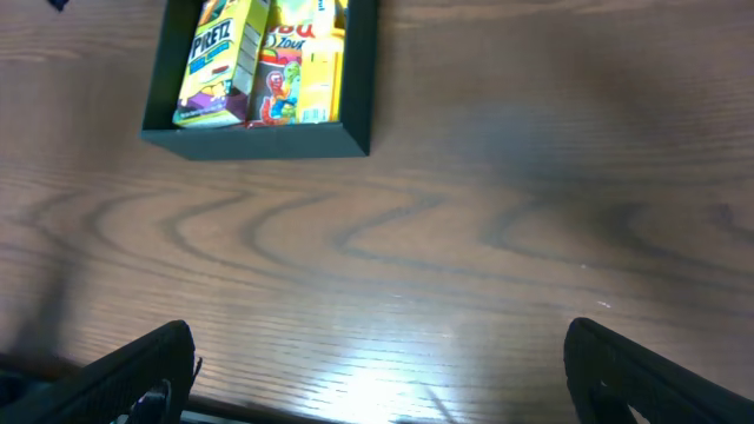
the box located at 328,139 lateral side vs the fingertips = Left.
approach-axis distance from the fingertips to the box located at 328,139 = 26.2 cm.
